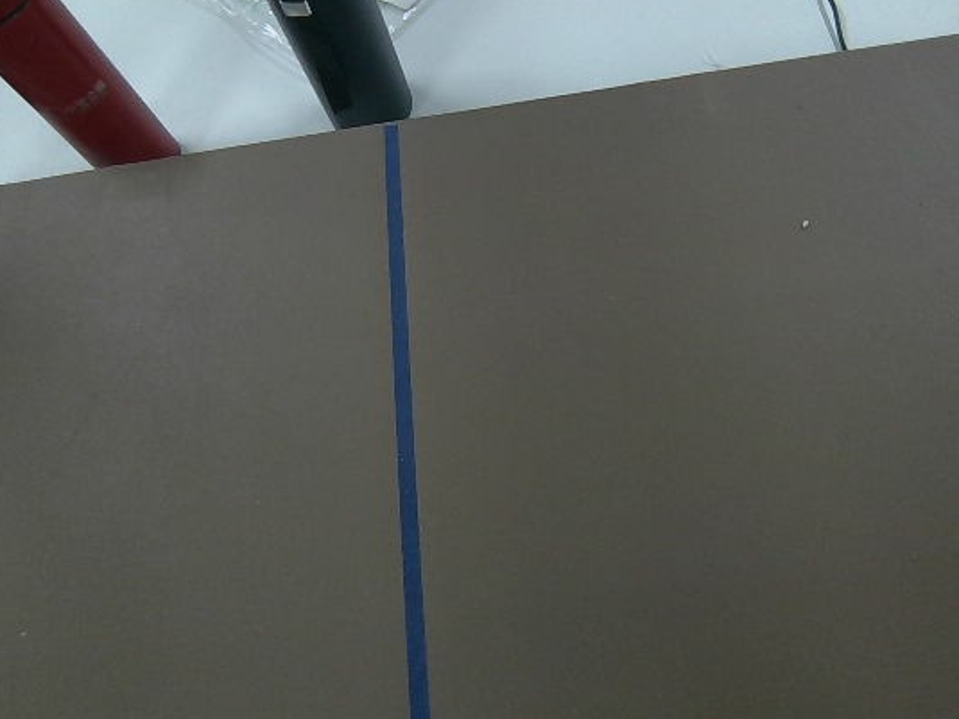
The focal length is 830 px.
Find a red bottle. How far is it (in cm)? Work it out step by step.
Pixel: (51, 52)
Opposite edges: (9, 83), (80, 25)
Apparent size = √((80 - 9)² + (83 - 25)²) = 92 px
Real size ≈ 6.1 cm
Depth = focal length · real size / apparent size = 830 · 6.1 / 92 = 55.0 cm
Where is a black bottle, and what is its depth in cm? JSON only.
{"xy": [323, 15], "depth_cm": 56.2}
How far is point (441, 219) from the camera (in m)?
0.527
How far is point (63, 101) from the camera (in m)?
0.581
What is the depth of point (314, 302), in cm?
51.5
